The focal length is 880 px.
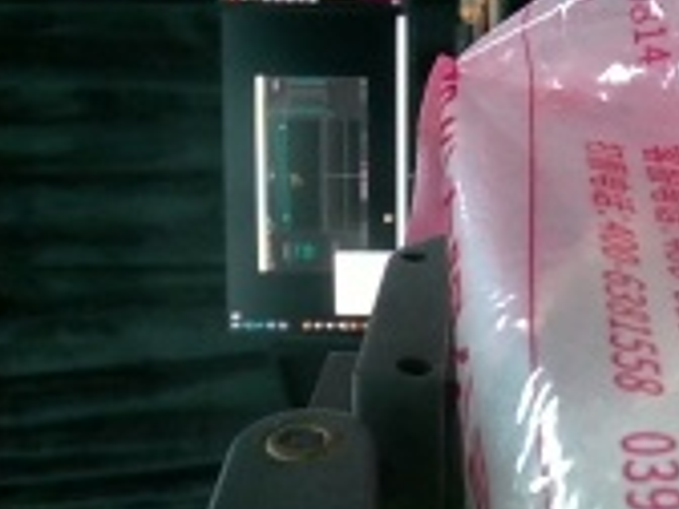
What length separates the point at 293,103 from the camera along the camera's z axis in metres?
2.006

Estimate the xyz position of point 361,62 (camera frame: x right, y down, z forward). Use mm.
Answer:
(58, -418, 1975)

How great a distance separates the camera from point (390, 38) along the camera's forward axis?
1962mm

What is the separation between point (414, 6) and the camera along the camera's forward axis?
196.7 cm

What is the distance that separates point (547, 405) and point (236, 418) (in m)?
2.376

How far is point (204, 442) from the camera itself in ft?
7.971

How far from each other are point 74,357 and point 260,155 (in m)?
0.828

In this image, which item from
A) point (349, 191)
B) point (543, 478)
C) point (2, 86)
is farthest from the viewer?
point (2, 86)

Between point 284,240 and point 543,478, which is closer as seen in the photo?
point 543,478

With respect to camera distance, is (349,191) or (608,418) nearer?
(608,418)

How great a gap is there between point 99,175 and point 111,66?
272mm

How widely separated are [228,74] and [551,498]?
6.596 feet

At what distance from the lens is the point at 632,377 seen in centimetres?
8.8

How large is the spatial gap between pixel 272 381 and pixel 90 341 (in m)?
0.481

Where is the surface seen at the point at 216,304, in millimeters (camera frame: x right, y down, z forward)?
(-306, 135, 2381)

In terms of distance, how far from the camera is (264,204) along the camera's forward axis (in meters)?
2.033

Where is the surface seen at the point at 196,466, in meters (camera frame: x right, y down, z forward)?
(-0.373, 0.573, 2.440)

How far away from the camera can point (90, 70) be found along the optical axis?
2.356 metres

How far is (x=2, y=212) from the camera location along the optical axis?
7.982 feet

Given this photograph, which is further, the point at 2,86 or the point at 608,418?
the point at 2,86

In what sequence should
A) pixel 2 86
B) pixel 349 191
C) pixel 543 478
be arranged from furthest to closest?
pixel 2 86
pixel 349 191
pixel 543 478

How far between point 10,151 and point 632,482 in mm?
2491

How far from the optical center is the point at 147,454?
2.457m
